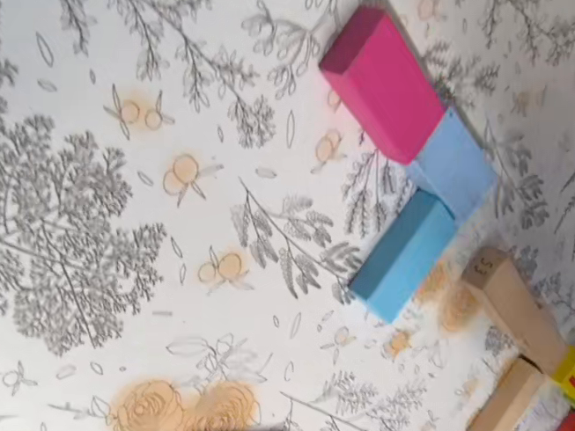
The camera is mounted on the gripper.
Query: Set the gripper width for the magenta block at x=374, y=72: how wide is it? Roughly is fine.
Result: 3 cm
Query: How far does the blue block at x=404, y=256 sit from the magenta block at x=374, y=72? Roughly is fine.
Result: 9 cm
Query: Farther one, the tan block at x=510, y=402 or the blue block at x=404, y=256?
Result: the tan block
